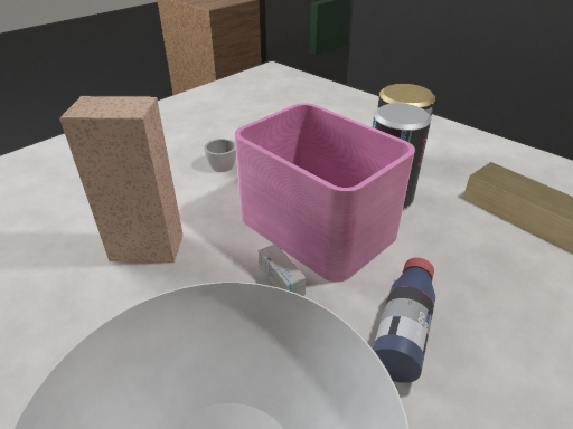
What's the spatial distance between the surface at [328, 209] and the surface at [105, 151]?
~21.3 cm.
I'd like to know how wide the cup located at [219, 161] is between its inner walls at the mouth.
~4.0 cm.
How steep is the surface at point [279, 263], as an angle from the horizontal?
~1°.
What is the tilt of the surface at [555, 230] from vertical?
~0°.
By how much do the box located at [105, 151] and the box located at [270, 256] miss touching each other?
~9.5 cm.
